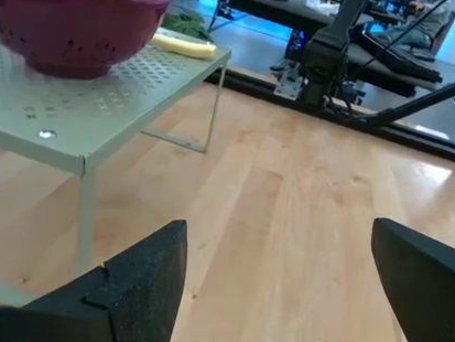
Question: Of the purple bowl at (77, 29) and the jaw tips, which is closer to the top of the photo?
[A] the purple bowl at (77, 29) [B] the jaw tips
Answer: A

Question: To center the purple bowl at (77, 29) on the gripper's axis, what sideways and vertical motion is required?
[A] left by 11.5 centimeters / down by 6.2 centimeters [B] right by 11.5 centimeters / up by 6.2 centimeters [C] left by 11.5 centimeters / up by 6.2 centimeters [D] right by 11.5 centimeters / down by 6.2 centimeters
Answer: C

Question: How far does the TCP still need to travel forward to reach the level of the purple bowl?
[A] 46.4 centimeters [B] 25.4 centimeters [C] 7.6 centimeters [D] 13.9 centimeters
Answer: D

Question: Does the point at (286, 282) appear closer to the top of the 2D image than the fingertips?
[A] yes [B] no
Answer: B

